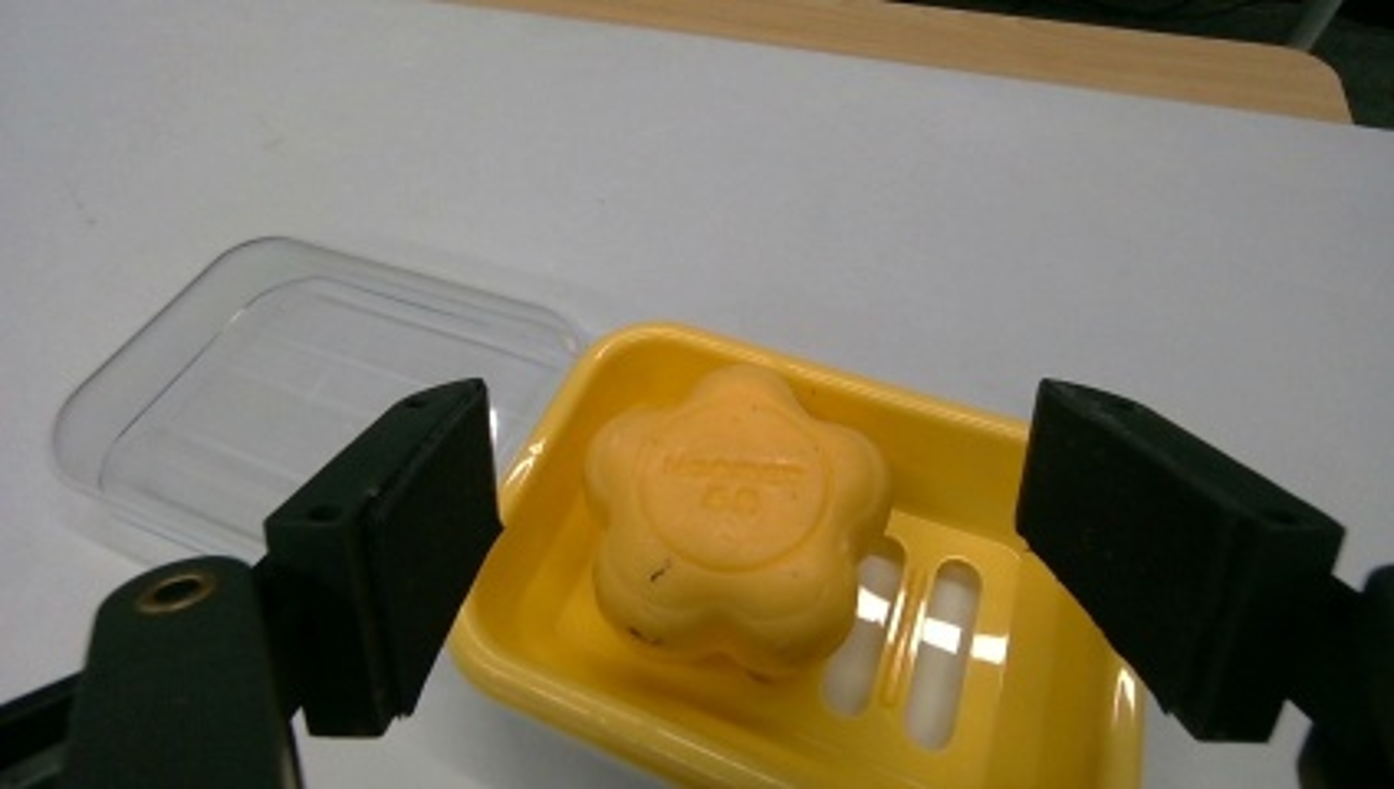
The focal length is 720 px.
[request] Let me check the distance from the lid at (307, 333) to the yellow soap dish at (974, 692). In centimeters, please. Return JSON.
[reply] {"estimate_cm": 21.7}
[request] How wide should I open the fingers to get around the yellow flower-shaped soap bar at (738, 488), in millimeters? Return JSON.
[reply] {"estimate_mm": 56}
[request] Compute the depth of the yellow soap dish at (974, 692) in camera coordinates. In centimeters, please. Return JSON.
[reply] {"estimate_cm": 15.0}
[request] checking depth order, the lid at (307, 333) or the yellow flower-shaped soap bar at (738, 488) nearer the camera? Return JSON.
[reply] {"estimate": "yellow flower-shaped soap bar"}
